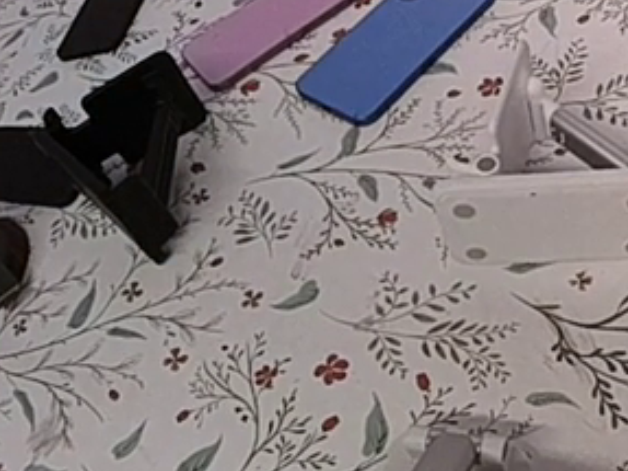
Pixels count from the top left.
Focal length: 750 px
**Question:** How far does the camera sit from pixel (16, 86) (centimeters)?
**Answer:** 64.0 cm

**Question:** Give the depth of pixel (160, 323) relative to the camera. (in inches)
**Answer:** 16.8 in

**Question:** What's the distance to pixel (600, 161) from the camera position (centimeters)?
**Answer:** 34.4 cm

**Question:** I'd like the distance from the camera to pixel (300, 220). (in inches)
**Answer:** 17.2 in

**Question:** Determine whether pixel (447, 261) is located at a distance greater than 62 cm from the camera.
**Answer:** no

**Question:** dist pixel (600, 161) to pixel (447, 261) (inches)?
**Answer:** 3.8 in

